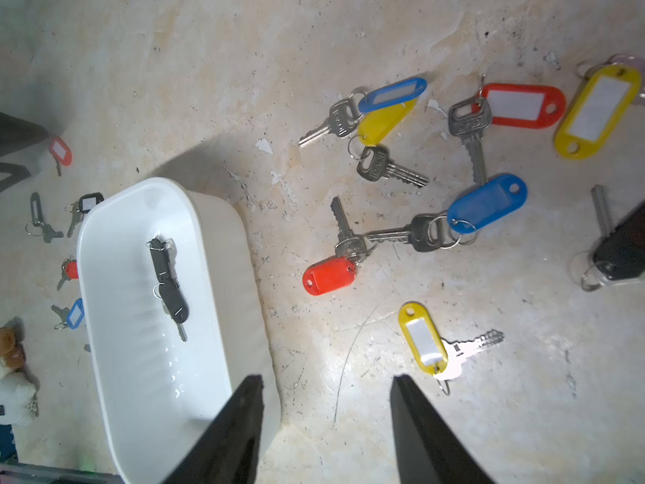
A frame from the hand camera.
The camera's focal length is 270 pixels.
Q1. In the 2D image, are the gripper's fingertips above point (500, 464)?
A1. yes

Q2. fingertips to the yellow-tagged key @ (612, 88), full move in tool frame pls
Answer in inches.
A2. right: 6.4 in, then up: 3.6 in, then forward: 4.2 in

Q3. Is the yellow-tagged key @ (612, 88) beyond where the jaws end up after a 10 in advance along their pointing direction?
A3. no

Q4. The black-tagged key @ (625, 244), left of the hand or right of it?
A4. right

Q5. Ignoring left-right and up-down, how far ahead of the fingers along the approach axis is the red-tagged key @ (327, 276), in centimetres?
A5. roughly 12.2 cm

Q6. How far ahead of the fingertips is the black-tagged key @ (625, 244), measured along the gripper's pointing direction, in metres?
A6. roughly 0.071 m

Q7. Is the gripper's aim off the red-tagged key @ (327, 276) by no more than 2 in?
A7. yes

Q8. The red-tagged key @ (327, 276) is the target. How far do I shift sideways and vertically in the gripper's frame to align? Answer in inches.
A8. right: 0.3 in, then down: 1.4 in

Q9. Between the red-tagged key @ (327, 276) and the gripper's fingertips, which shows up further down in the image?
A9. the gripper's fingertips

